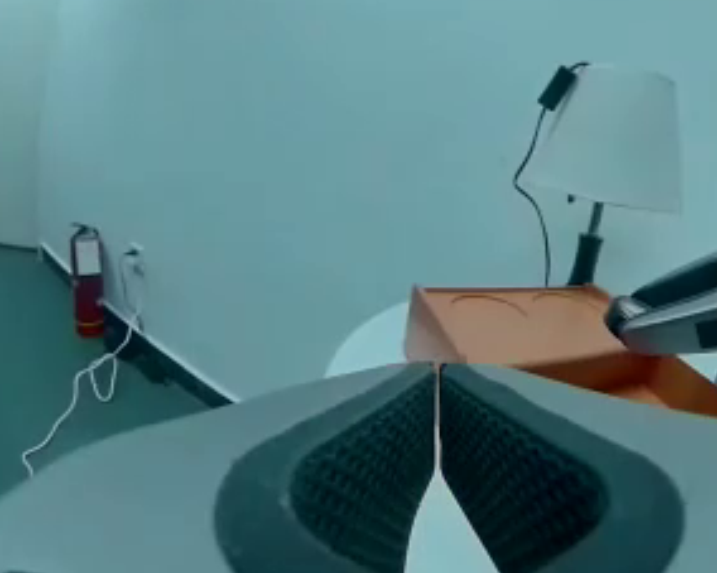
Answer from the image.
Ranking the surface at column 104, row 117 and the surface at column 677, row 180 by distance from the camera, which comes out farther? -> The surface at column 104, row 117.
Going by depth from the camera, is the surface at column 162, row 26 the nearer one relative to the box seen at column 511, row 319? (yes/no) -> No.
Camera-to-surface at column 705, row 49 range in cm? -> 39.1 cm.
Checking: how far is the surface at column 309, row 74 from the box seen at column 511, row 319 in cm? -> 74.1 cm.
